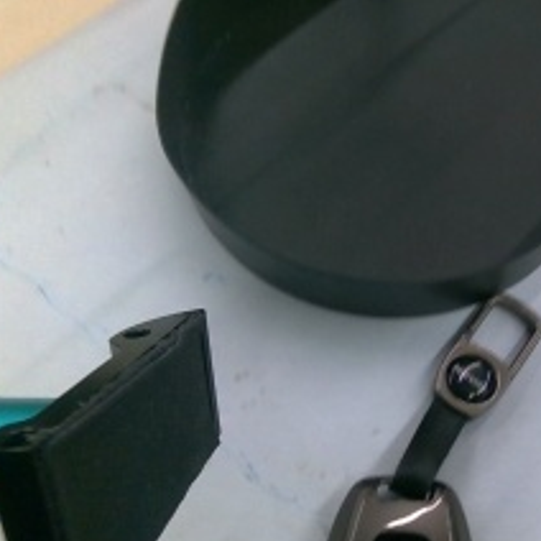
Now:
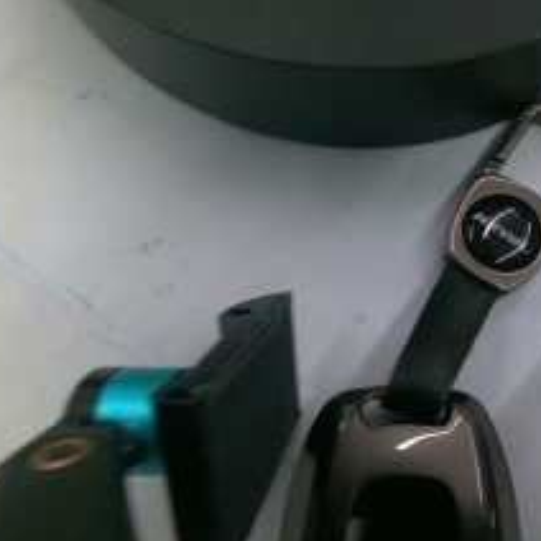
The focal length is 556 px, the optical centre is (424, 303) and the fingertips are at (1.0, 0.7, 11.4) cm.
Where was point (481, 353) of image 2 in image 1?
[455, 458]
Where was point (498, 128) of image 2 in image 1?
[472, 309]
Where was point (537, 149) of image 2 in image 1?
[496, 323]
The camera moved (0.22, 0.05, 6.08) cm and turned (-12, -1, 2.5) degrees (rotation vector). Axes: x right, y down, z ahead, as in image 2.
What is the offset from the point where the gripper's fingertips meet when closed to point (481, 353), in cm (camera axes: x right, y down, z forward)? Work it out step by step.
Same point in image 1: (455, 458)
Lens distortion: small, but the point shifts too little to triangulate reliably
Depth: about 11.2 cm
Right of the camera = (x - centre x) * depth / focal length = (481 - 424) * 11.2 / 556 = 1.1 cm
Down from the camera = (y - centre y) * depth / focal length = (353 - 303) * 11.2 / 556 = 1.0 cm
Offset = (right, down, depth) - fingertips = (1.1, 1.0, 11.2) - (1.0, 0.7, 11.4) = (0.1, 0.3, -0.2) cm
Between the fingers? yes
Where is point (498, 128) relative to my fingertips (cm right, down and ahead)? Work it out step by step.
Same point in image 1: (472, 309)
Lens distortion: small
Without the rotation = (472, 309) rotated by (12, 1, -2.5) degrees = (481, 189)
Shift in y = 189 - 128 = 61 px
Pixels from centre = 189 - 303 = -114 px
Depth = (focal length * move down - pixels from centre * move ahead) / shift = (556 * 0.05 - (-114) * 6.08) / 61 = (27.8 - (-693.12)) / 61 = 720.92 / 61 = 11.8 cm
Right of the camera = (x - centre x) * depth / focal length = (498 - 424) * 11.8 / 556 = 1.6 cm
Down from the camera = (y - centre y) * depth / focal length = (128 - 303) * 11.8 / 556 = -3.7 cm
Offset = (right, down, depth) - fingertips = (1.6, -3.7, 11.8) - (1.0, 0.7, 11.4) = (0.6, -4.4, 0.4) cm
Between the fingers? no
